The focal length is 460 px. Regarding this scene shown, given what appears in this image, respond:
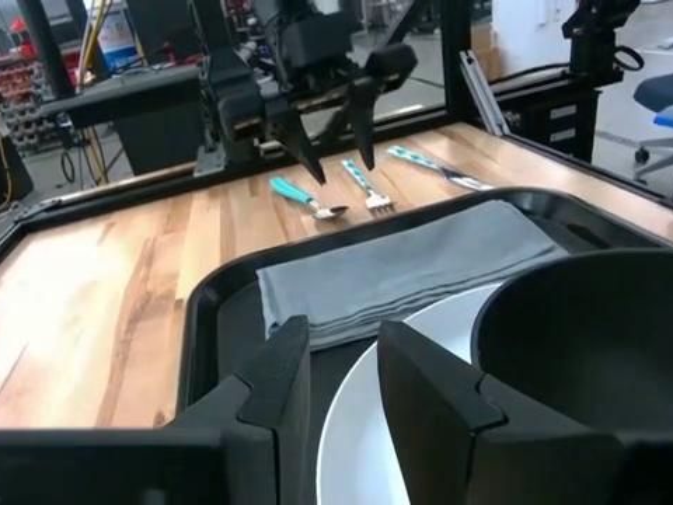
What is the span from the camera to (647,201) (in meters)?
0.422

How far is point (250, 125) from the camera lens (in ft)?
1.339

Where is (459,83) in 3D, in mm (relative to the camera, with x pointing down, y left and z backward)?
(-260, -188, -716)

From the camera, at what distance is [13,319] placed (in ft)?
1.464

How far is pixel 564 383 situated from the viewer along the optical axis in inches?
8.94

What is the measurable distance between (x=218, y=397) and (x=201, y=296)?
12.88 inches

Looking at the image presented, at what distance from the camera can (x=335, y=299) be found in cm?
36.5

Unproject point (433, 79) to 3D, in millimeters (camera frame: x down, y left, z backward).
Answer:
(-283, -157, -755)

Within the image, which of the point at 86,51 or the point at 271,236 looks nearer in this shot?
the point at 271,236

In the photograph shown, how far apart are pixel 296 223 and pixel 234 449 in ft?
1.574

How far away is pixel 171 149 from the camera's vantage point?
8.251ft

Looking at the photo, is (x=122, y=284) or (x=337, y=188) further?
(x=337, y=188)

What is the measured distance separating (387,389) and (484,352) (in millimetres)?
100

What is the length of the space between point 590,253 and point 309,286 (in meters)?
0.217

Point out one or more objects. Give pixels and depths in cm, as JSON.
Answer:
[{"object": "teal-handled spoon", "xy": [306, 197], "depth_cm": 56.5}]

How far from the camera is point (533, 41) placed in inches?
133.38

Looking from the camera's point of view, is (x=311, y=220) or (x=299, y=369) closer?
(x=299, y=369)

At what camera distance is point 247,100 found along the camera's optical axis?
39.7 cm
